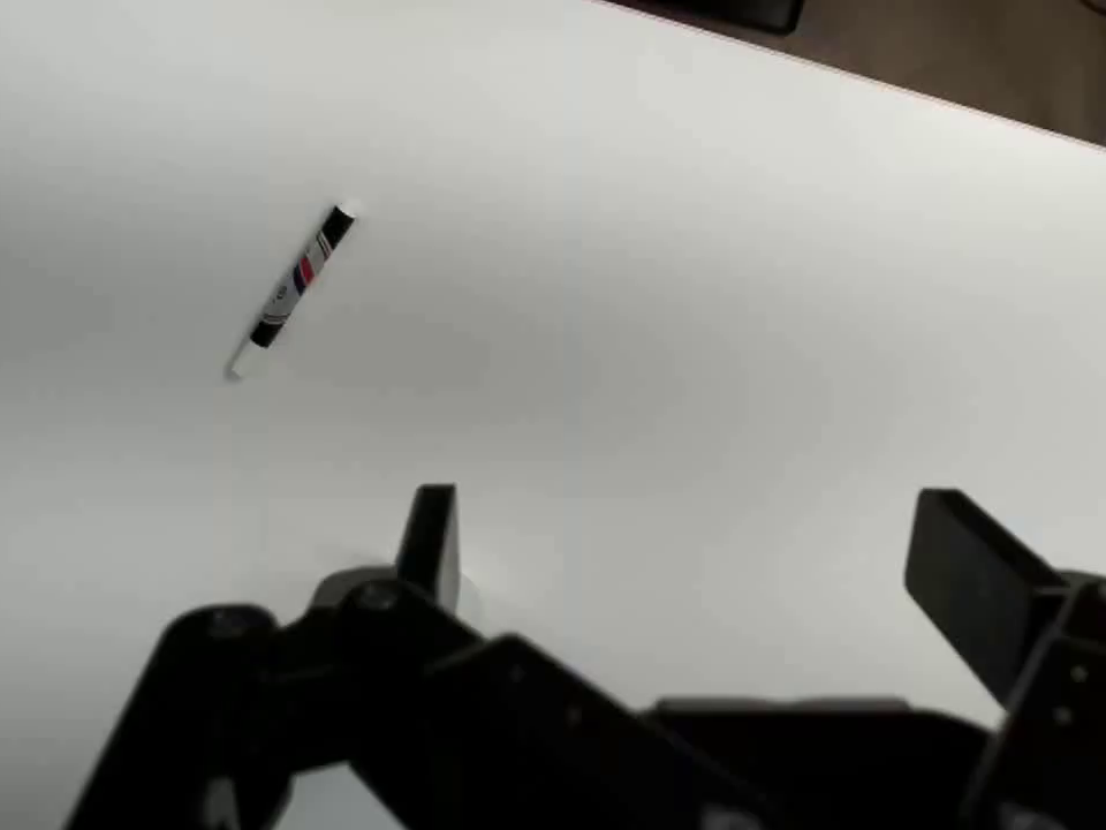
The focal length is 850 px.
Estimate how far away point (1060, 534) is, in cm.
58.1
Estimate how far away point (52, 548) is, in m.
0.67
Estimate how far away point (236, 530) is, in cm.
64.8
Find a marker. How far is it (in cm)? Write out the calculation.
Position in the image: (309, 266)
Endpoints: (234, 375), (350, 203)
Apparent size = sqrt((350 - 234)^2 + (375 - 203)^2) = 207 px
Real size ≈ 15.2 cm
Depth = focal length * real size / apparent size = 850 * 15.2 / 207 = 62.4 cm
